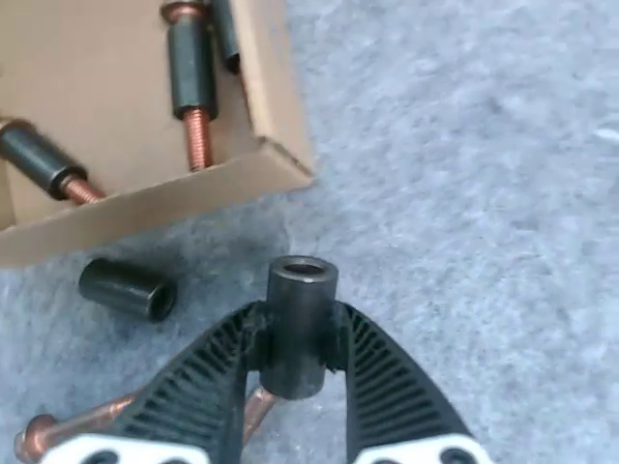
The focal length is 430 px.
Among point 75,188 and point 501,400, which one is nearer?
point 501,400

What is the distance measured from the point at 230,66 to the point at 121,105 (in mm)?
58

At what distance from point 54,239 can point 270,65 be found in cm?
10.6

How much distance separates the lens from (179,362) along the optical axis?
9.6cm

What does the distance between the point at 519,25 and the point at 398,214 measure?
80mm

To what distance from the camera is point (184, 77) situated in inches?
6.67

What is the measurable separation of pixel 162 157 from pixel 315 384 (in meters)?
0.120

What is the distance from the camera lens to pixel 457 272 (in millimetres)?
155

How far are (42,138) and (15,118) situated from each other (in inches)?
0.63

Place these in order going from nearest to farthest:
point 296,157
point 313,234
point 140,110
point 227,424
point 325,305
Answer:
point 227,424 → point 325,305 → point 296,157 → point 313,234 → point 140,110

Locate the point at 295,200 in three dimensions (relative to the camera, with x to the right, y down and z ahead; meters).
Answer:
(-0.010, -0.013, 0.172)

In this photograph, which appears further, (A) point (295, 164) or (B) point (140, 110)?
(B) point (140, 110)

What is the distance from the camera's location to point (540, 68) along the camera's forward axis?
15.4 cm

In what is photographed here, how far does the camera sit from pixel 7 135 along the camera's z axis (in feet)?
0.607

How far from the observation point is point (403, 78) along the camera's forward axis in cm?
16.6

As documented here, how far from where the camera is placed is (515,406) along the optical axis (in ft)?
0.483

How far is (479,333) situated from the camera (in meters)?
0.152

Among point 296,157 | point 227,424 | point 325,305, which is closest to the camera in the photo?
point 227,424

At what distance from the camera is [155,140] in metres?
0.188

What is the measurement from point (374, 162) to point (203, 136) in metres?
0.068

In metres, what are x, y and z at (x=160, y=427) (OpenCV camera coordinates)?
(-0.029, 0.036, 0.080)

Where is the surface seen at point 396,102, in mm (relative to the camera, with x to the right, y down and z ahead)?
(28, -49, 166)
